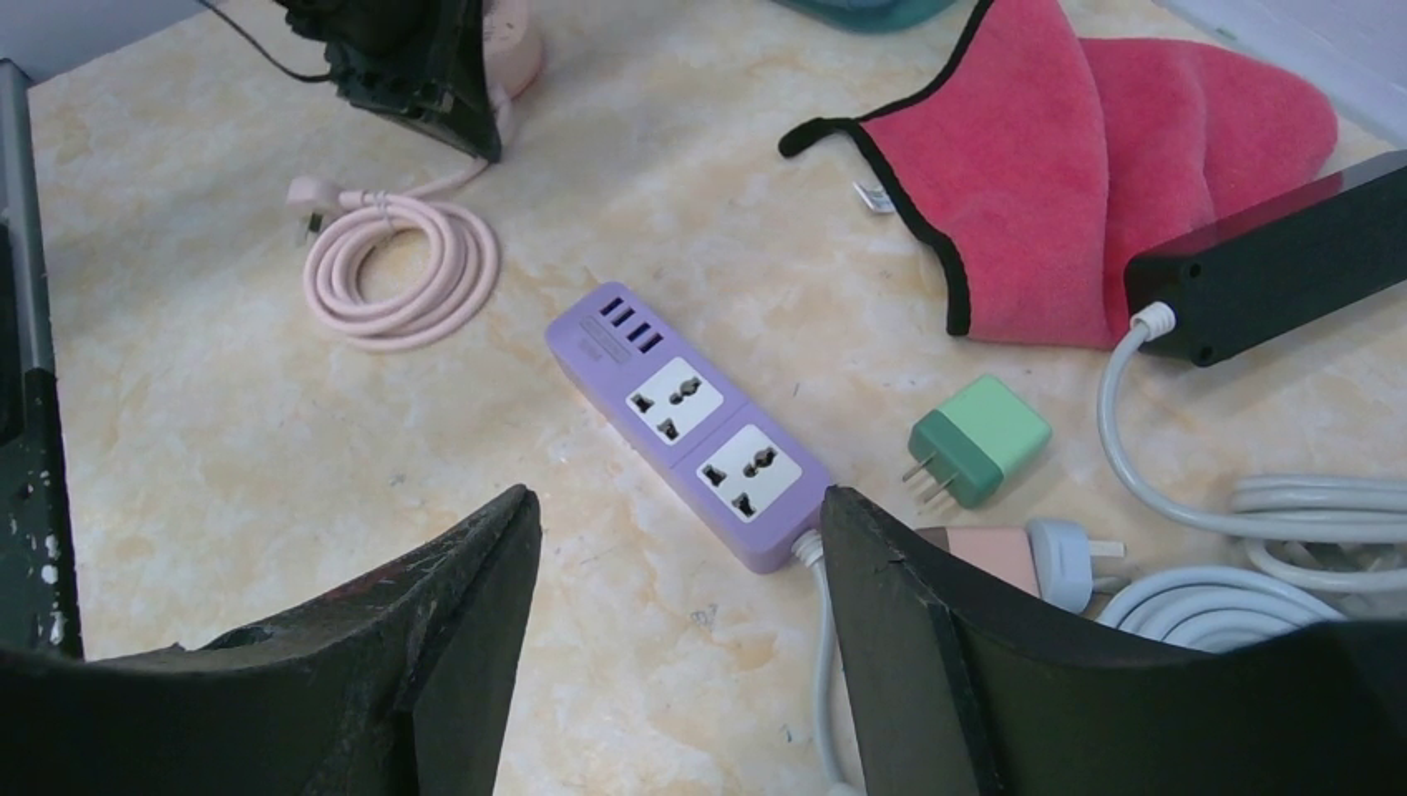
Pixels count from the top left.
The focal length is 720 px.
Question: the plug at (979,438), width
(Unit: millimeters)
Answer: approx. 54 millimetres

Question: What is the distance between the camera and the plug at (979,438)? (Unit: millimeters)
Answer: approx. 303 millimetres

